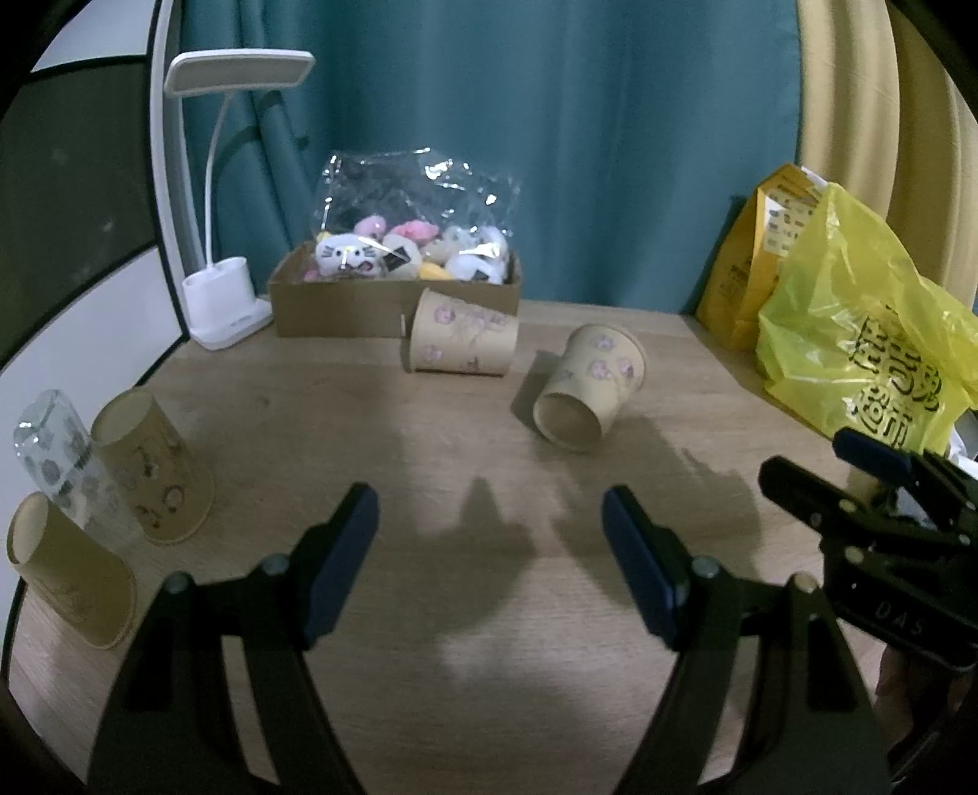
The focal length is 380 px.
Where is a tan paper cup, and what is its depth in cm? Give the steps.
Location: (602, 366)
Edges: (557, 369), (623, 404)
Apparent size = √((623 − 557)² + (404 − 369)²) = 75 px
Physical size ≈ 5.2 cm
Depth = focal length × physical size / apparent size = 380 × 5.2 / 75 = 26.3 cm
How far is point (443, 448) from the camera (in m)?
0.259
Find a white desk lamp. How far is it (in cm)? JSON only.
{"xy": [225, 310], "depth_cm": 35.3}
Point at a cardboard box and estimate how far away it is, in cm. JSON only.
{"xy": [354, 307], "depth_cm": 34.1}
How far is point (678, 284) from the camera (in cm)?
44.6
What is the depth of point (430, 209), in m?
0.344
